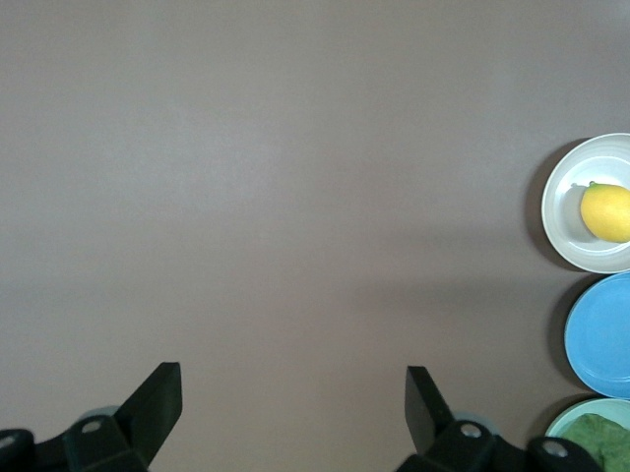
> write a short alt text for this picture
a robot gripper over a plain grey surface, with three dishes lined up along the right edge.
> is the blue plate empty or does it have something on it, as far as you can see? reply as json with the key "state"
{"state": "empty"}
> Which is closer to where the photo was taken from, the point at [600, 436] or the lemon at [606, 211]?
The lemon
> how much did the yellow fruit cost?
can't tell from the photo
